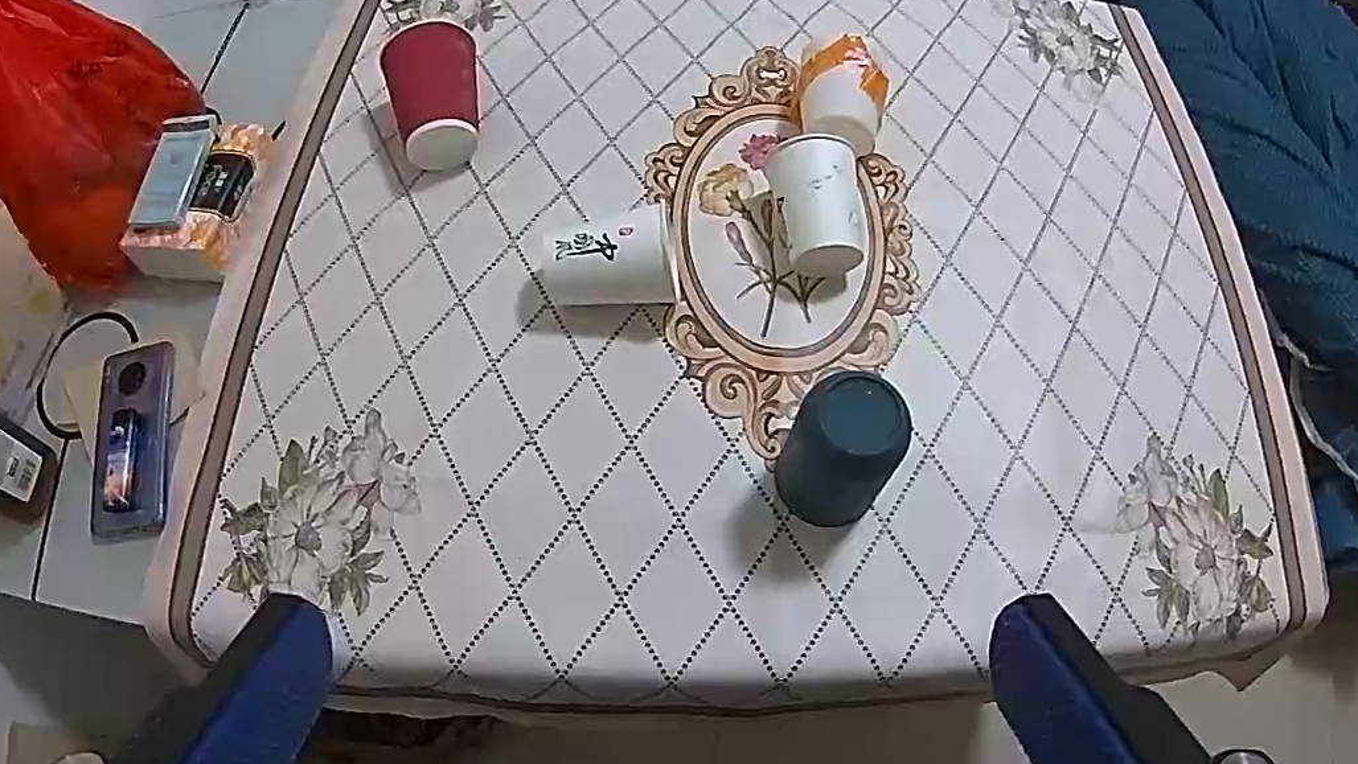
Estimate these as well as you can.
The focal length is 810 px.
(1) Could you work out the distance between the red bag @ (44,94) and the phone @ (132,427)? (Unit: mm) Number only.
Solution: 296
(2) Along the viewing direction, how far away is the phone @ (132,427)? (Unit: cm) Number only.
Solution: 53.5
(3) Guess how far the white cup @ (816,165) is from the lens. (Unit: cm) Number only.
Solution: 56.3
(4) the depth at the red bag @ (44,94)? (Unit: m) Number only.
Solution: 0.510
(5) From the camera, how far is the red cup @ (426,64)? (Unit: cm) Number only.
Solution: 61.6
